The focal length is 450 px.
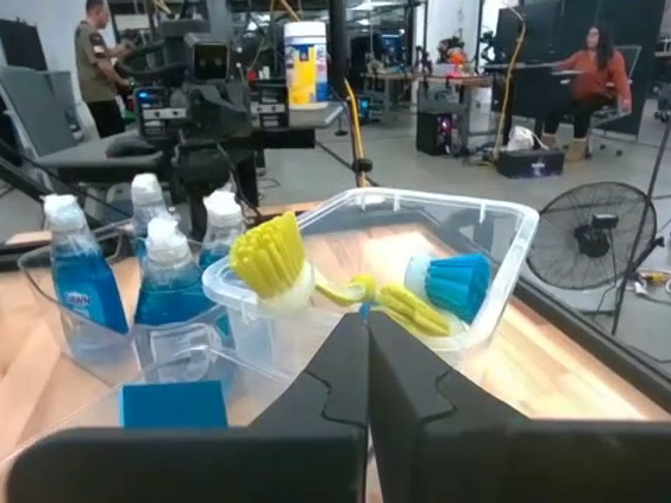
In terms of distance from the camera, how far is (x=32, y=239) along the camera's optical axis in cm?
78.6

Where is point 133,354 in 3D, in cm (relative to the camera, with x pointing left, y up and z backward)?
(18.9, -9.6, -41.6)

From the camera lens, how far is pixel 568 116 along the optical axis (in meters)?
4.64

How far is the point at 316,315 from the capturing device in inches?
9.86

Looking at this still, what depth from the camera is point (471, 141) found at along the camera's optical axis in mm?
4987

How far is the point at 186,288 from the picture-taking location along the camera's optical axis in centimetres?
35.0

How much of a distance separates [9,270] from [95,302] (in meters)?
0.37

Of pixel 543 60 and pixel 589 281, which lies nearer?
pixel 589 281

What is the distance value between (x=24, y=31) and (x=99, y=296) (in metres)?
6.05

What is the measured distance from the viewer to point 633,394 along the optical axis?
0.40m

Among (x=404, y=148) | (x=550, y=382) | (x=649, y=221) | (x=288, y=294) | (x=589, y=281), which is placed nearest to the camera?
(x=288, y=294)

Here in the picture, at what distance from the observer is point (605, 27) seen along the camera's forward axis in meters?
4.52

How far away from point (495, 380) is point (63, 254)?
1.368ft

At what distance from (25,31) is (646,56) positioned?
656.8 cm

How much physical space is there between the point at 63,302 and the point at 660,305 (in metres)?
2.50

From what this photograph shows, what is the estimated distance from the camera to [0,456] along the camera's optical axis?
1.150ft

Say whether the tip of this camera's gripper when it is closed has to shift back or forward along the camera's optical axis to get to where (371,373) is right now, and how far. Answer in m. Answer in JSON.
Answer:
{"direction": "back", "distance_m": 0.024}

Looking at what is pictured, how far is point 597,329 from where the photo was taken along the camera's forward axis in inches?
18.20

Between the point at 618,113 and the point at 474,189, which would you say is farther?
the point at 618,113

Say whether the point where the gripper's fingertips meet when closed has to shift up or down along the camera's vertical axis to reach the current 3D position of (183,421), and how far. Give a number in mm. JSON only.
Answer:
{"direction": "down", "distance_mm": 83}

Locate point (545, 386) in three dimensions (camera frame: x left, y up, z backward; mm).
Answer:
(-191, -122, -416)

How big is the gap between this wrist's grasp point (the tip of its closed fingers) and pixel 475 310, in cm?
16.7

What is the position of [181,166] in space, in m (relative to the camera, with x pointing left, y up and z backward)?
(0.230, 0.125, -0.667)

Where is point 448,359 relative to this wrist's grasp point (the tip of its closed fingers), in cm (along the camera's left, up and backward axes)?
(-4.8, -3.3, -11.3)

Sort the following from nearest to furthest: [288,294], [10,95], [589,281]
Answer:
[288,294], [10,95], [589,281]

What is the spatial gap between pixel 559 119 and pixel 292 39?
4104 mm

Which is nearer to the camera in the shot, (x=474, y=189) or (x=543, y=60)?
(x=474, y=189)
